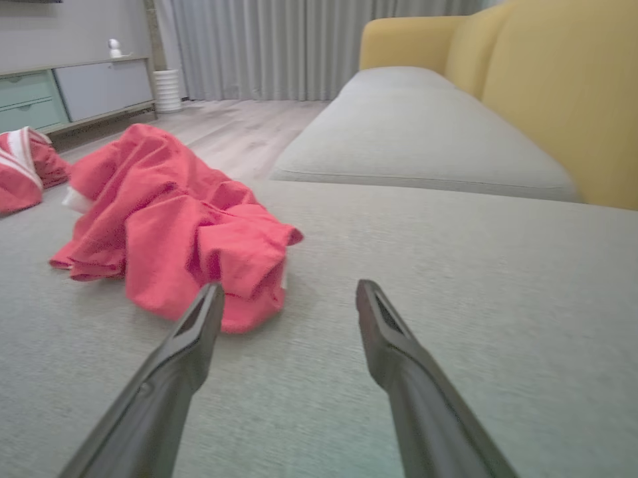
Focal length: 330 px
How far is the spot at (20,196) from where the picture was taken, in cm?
roughly 35.8 cm

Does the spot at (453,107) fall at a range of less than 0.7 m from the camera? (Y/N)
N

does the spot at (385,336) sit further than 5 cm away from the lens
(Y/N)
Y

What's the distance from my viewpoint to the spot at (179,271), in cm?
roughly 19.2 cm

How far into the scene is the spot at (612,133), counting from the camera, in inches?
roughly 22.0 in

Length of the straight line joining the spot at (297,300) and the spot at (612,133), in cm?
roughly 62.2 cm

